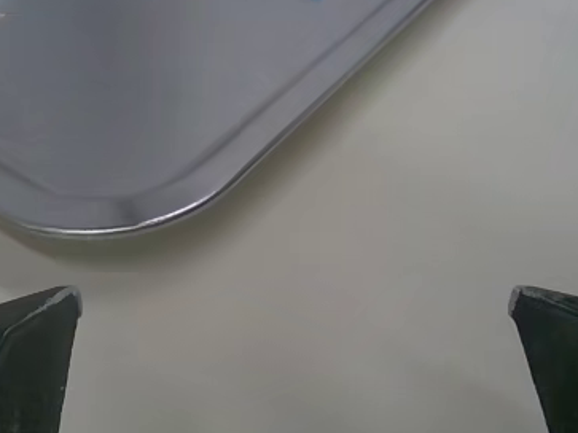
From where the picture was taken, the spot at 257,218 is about 19.7 cm away.
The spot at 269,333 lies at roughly 16.9 cm from the camera.
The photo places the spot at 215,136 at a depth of 22.0 cm.
